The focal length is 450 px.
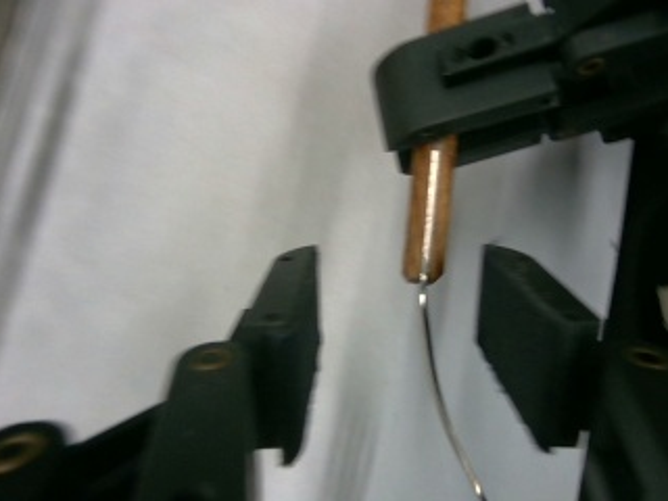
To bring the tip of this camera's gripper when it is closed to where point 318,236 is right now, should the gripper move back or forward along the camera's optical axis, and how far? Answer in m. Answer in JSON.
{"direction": "forward", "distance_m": 0.057}

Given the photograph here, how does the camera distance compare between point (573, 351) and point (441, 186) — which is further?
point (441, 186)

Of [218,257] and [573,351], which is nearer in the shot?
[573,351]

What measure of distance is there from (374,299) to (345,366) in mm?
26

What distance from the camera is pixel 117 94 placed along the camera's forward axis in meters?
0.173

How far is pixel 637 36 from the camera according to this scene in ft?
0.282

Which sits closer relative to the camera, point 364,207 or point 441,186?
point 441,186

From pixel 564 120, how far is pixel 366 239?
0.079 m

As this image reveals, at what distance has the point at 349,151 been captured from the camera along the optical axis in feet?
0.569

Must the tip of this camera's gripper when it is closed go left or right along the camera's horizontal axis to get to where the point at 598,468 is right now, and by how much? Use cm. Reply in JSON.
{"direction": "right", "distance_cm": 2.2}

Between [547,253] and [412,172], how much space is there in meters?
0.081

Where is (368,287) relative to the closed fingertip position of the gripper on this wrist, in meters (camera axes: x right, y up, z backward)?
(-0.004, -0.006, -0.055)

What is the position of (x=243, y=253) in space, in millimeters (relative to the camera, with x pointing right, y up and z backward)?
(-33, -1, -168)

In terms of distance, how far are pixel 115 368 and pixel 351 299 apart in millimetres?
86

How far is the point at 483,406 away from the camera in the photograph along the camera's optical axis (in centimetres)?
16.4

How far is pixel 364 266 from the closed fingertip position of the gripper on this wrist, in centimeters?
5.6

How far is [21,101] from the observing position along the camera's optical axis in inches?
6.74

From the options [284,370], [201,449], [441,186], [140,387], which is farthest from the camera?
[140,387]

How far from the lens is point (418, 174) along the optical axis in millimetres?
113

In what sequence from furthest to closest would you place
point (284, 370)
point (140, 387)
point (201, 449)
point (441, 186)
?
point (140, 387) → point (441, 186) → point (284, 370) → point (201, 449)

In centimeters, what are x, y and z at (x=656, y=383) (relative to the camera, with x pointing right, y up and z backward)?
(4.5, -1.8, -6.0)

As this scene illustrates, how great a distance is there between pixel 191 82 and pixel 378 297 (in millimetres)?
108

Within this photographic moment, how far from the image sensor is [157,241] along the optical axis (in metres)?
0.167

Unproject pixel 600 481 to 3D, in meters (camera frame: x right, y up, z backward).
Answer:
(0.039, -0.034, -0.063)

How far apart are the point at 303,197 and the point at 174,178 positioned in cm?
4.8

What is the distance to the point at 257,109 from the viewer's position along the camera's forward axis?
17.4 cm

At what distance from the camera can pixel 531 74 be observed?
0.321ft
